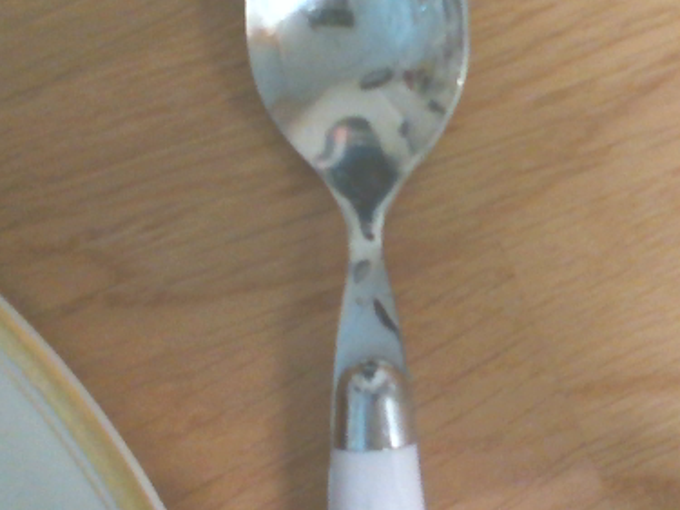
### Estimate the camera's range to the point at column 82, row 71. Report lengths in cm. A rough figure will do.
The depth is 18 centimeters.

### Distance from the point at column 552, row 285 to the point at column 414, row 313, in cm? A rough figure will do.
Roughly 2 centimeters.

### Camera-to-point at column 459, row 378 range, in cm? A rough figure will do.
18 centimeters, roughly.

### How far is the point at column 82, row 71 located from the point at column 584, row 340, in cm? A rough figure will do.
Just about 9 centimeters.

### distance from camera to the point at column 414, row 313, in cm? A rough figure will do.
Close to 18 centimeters.

### what is distance of the point at column 584, row 340 to the camera
Report lengths in cm. A rough figure will do.
That's 18 centimeters.

### What's the distance to the point at column 173, row 441 from the camera position, in cm? A rough figure will do.
It's about 18 centimeters away.

